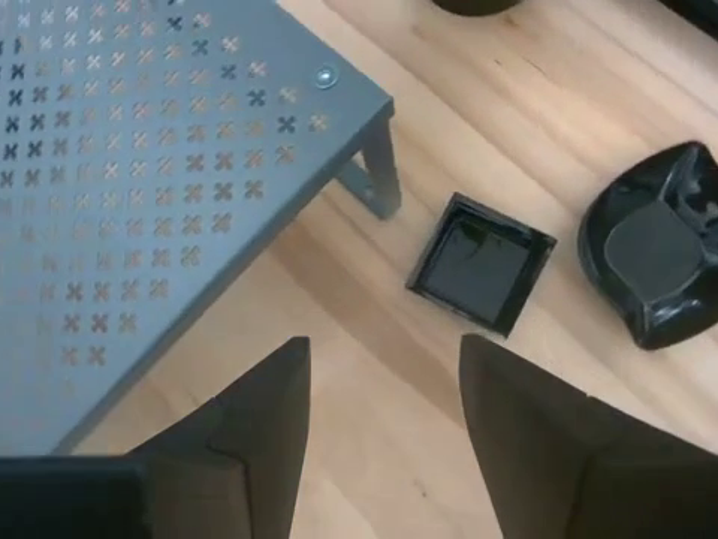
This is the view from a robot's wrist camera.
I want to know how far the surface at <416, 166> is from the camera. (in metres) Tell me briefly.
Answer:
Close to 0.298 m.
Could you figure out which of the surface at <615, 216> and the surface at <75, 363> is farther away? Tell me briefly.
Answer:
It's the surface at <615, 216>.
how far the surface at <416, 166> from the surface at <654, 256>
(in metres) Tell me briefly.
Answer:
They're about 0.138 m apart.
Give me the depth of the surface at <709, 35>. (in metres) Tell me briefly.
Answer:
Depth: 0.287 m.
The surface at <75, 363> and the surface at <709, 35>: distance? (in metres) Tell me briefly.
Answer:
roughly 0.368 m
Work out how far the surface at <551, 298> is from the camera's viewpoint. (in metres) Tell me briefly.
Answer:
About 0.276 m.
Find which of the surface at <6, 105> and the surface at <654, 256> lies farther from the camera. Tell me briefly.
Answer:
The surface at <654, 256> is further.
